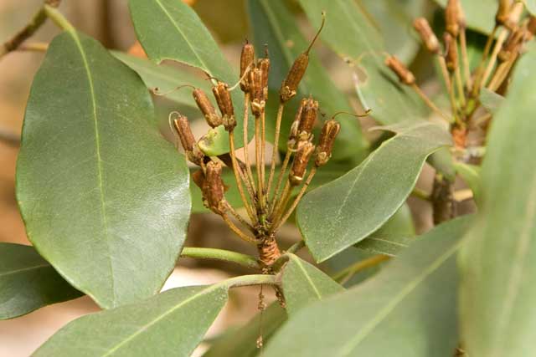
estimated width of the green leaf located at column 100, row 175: 51 millimetres
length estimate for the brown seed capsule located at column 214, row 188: 16 millimetres
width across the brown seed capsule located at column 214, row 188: 6 millimetres
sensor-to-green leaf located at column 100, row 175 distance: 334 millimetres
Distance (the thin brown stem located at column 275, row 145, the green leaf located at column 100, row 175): 55 millimetres
